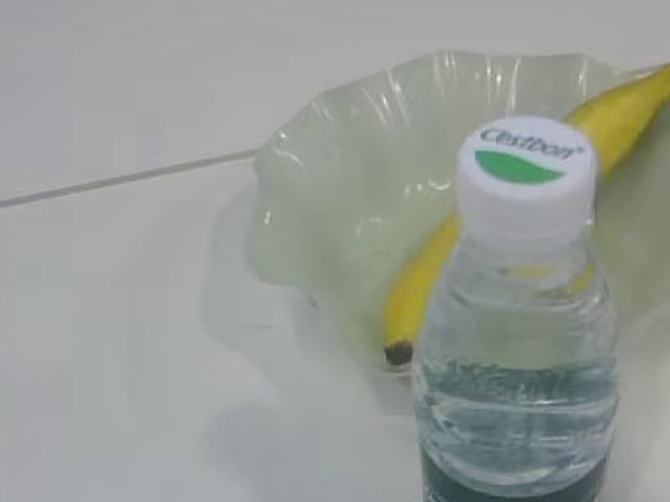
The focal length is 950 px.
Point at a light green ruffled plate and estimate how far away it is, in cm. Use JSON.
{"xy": [356, 176], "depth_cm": 45.4}
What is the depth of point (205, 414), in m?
0.39
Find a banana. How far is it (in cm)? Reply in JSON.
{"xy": [618, 114], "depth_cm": 43.0}
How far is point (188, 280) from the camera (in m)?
0.45
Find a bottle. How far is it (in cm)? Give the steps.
Location: (514, 356)
Edges: (414, 373), (614, 373)
Span in the image = 614 - 414 = 200 px
Actual span ≈ 5.5 cm
Distance from the camera = focal length · actual span / span in the image = 950 · 5.5 / 200 = 26.1 cm
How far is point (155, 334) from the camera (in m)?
0.42
